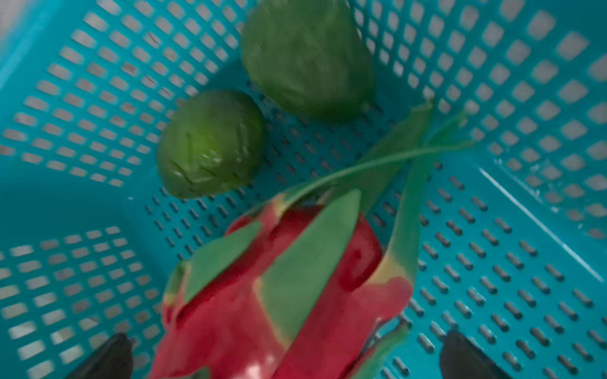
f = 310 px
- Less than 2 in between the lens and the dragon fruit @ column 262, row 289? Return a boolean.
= false
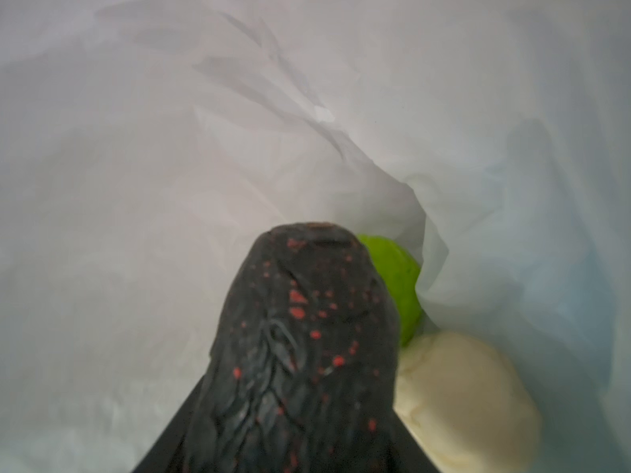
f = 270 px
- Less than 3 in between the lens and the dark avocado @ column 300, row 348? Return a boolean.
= true
